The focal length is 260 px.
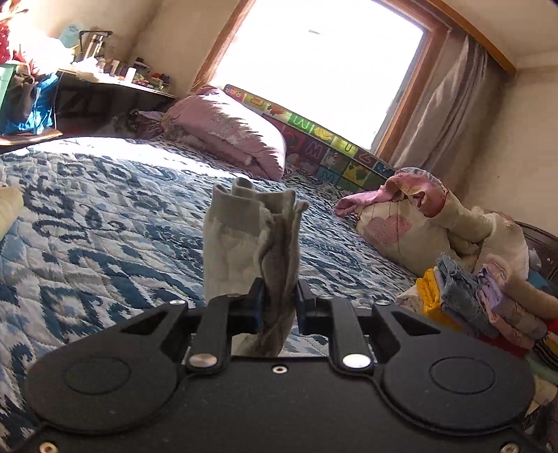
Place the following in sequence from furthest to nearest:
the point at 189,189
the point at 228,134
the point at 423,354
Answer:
1. the point at 228,134
2. the point at 189,189
3. the point at 423,354

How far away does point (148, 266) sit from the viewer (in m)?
0.322

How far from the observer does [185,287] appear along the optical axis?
1.061 ft

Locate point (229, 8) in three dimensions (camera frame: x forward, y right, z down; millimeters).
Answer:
(1400, -378, -1613)

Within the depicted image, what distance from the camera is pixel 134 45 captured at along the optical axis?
5.252 ft

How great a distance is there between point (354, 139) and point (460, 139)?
876mm

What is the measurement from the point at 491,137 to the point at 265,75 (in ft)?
6.026

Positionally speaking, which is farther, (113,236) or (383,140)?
(383,140)

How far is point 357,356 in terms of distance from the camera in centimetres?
6.1

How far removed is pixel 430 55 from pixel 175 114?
6.085 ft

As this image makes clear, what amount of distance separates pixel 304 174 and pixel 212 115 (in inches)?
30.86

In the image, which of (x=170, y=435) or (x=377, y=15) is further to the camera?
(x=377, y=15)

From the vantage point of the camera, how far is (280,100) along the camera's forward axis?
1.686 meters

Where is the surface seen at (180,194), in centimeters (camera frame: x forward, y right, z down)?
(61.0, -24.6, -7.7)

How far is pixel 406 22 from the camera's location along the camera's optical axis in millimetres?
1408

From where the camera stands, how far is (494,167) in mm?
1400

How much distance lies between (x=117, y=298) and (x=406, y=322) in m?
0.287

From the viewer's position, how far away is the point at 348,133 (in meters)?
1.767

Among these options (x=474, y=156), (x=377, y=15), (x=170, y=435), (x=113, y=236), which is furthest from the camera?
(x=474, y=156)

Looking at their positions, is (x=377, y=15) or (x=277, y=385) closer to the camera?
(x=277, y=385)

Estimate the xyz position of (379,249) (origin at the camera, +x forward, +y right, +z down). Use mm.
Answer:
(1015, 408, 100)

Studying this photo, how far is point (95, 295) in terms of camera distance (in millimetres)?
229

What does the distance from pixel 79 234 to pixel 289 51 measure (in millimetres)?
1820
